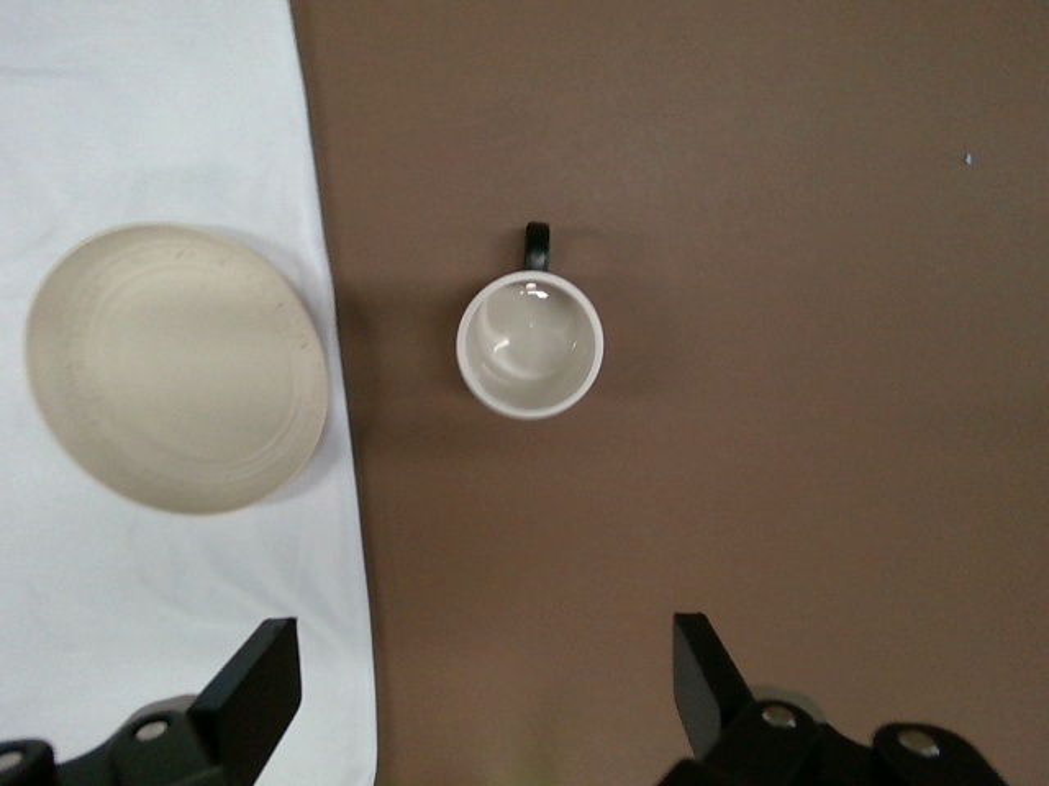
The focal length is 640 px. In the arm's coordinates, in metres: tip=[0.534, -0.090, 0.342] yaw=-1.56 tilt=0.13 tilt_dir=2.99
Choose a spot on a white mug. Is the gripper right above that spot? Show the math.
White mug: at (530, 346)
Going straight down, the gripper lands at: (519, 363)
Gap right in the image ~ 0.008 m
Gap up in the image ~ 0.013 m
Image right, in the arm's axes = (cos(yaw), sin(yaw)) = (cos(-1.56), sin(-1.56)) = (0.011, -1.000)
Image up, in the arm's axes = (-sin(yaw), cos(yaw)) = (1.000, 0.011)
Move = gap right * image right + gap up * image up = 0.008 * (0.011, -1.000) + 0.013 * (1.000, 0.011) = (0.013, -0.008) m
Goal = tip + move = (0.534, -0.090) + (0.013, -0.008) = (0.547, -0.098) m
Length of the move = sqrt(0.013**2 + (-0.008)**2) = 0.015 m
Lined up (within 0.02 m)? 0.015 < 0.02, so yes
